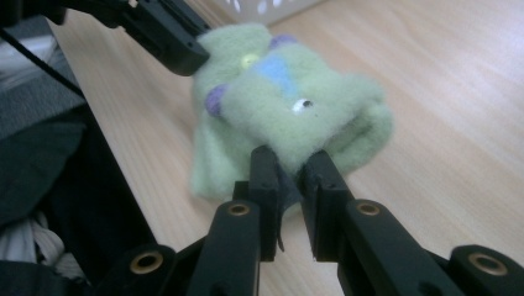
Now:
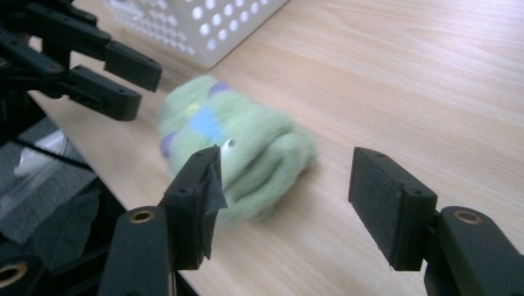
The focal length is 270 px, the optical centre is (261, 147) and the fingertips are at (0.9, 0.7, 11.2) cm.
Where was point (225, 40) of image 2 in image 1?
[278, 6]
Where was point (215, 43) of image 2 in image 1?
[267, 7]
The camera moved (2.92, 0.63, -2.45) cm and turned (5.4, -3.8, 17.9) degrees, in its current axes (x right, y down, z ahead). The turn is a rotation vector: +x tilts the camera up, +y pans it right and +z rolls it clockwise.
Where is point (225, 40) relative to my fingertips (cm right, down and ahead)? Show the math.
In image 1: (278, 6)
Lens distortion: small
Corrected for the turn = (278, 6) rotated by (-5.4, 3.8, -17.9) degrees = (256, 35)
Disparity in x = 256 − 225 = 31 px
Pixels from centre = 256 − 261 = -5 px
Depth = (focal length × move right − pixels from centre × move ahead) / disparity = (270 × 2.92 − (-5) × (-2.45)) / 31 = (788.4 − 12.25) / 31 = 776.15 / 31 = 25.0 cm
Right of the camera ≈ -3.3 cm
Down from the camera ≈ -10.1 cm
Offset = (right, down, depth) − fingertips = (-3.3, -10.1, 25.0) − (0.9, 0.7, 11.2) = (-4.2, -10.8, 13.8) cm
Between the fingers? no
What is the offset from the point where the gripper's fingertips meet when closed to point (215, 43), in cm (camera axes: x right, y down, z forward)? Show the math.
In image 1: (267, 7)
Lens distortion: small
Corrected for the turn = (267, 7) rotated by (-5.4, 3.8, -17.9) degrees = (246, 40)
Disparity in x = 246 − 215 = 31 px
Pixels from centre = 246 − 261 = -15 px
Depth = (focal length × move right − pixels from centre × move ahead) / disparity = (270 × 2.92 − (-15) × (-2.45)) / 31 = (788.4 − 36.75) / 31 = 751.65 / 31 = 24.2 cm
Right of the camera = (x − centre x) × depth / focal length = (215 − 261) × 24.2 / 270 = -4.1 cm
Down from the camera = (y − centre y) × depth / focal length = (43 − 147) × 24.2 / 270 = -9.3 cm
Offset = (right, down, depth) − fingertips = (-4.1, -9.3, 24.2) − (0.9, 0.7, 11.2) = (-5.0, -10.0, 13.0) cm
Between the fingers? no
